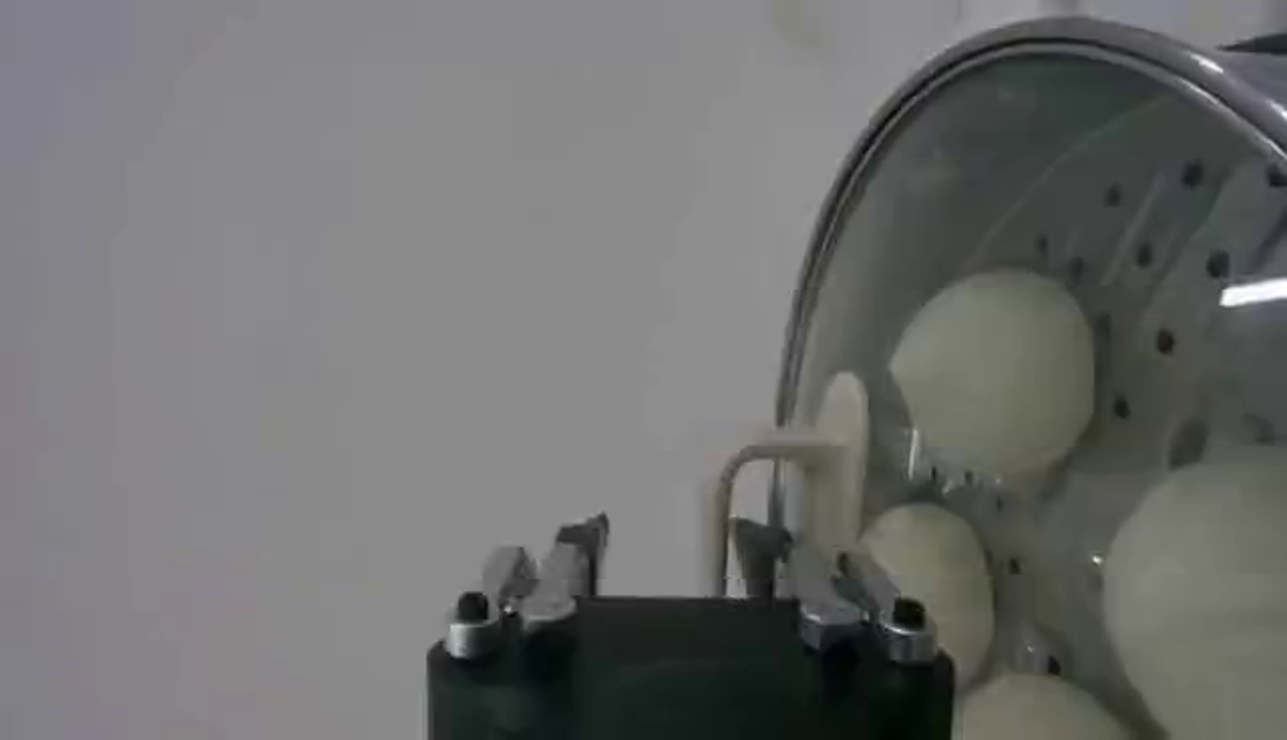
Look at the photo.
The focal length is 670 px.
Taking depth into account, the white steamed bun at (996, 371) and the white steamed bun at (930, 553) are 8.6 centimeters apart.
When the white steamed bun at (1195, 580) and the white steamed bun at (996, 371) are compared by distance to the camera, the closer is the white steamed bun at (1195, 580).
